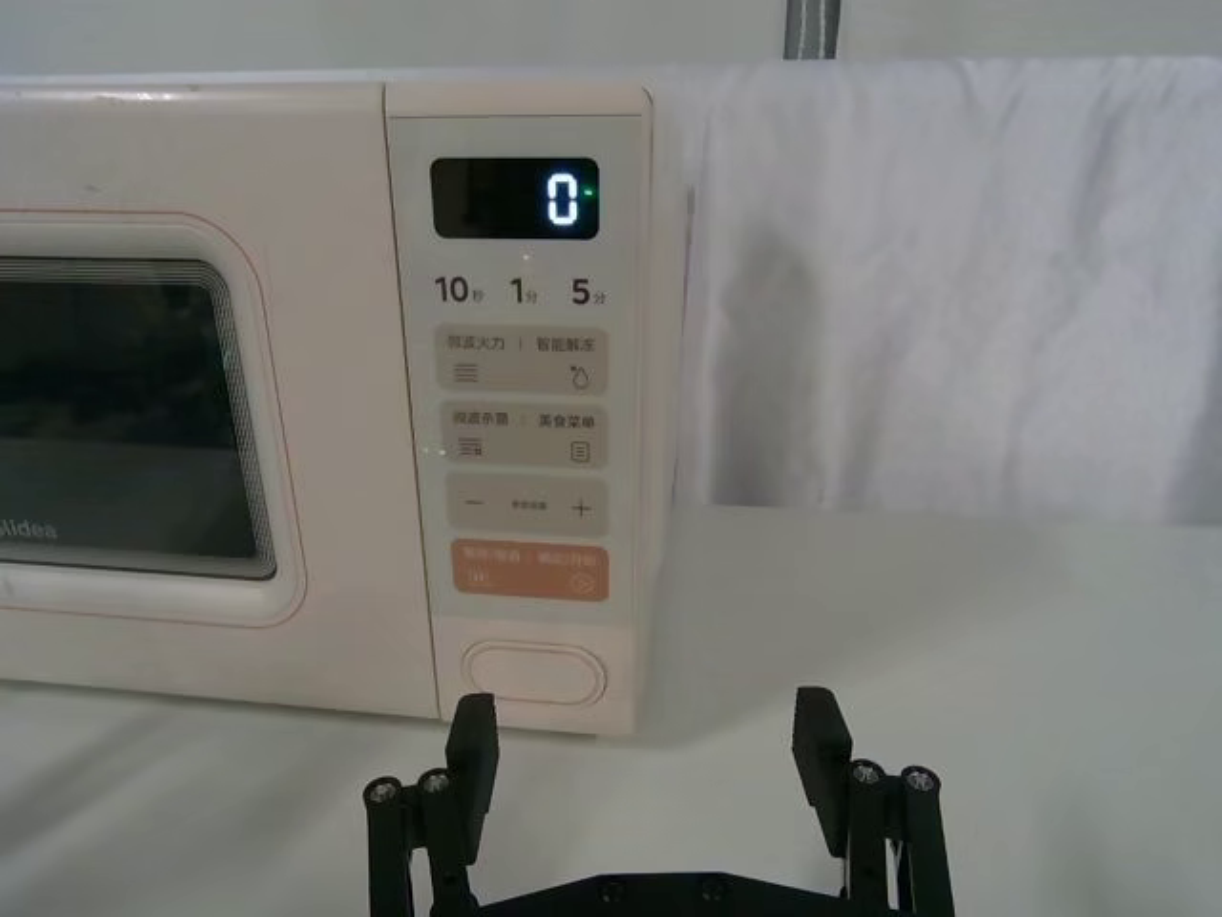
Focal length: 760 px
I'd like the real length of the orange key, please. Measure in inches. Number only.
2
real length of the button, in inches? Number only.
2
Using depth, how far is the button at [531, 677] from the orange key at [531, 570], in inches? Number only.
2
